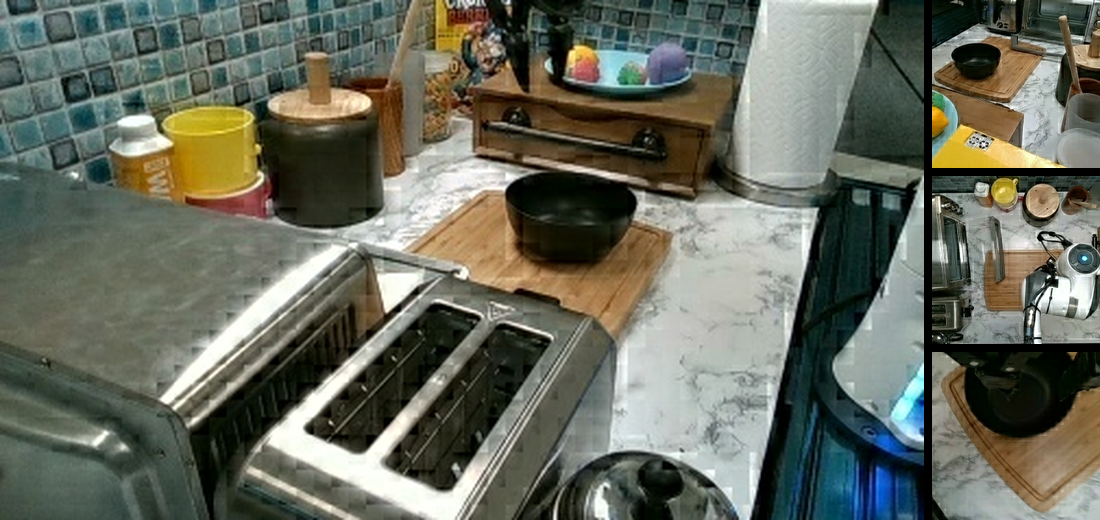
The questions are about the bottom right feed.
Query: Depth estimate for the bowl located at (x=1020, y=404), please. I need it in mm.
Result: Around 382 mm.
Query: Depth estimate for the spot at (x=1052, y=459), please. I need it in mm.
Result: Around 367 mm.
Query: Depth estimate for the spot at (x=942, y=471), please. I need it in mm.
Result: Around 387 mm.
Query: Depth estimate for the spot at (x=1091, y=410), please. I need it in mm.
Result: Around 382 mm.
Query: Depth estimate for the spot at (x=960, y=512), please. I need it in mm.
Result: Around 372 mm.
